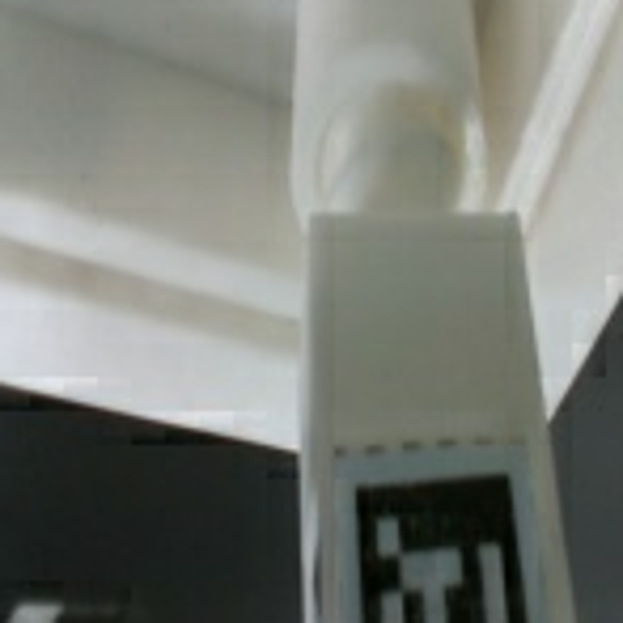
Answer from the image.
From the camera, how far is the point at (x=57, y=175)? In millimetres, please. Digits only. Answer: 129
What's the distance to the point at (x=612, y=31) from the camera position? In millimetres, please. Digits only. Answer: 97
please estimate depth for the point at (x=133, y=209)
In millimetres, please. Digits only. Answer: 130
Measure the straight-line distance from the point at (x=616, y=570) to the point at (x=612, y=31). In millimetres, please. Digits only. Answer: 179
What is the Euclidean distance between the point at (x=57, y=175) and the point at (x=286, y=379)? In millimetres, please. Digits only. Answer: 50
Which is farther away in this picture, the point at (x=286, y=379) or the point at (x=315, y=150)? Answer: point at (x=286, y=379)
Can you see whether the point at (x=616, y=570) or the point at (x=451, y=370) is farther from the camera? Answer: point at (x=616, y=570)
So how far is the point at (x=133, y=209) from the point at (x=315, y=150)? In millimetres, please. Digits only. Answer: 38
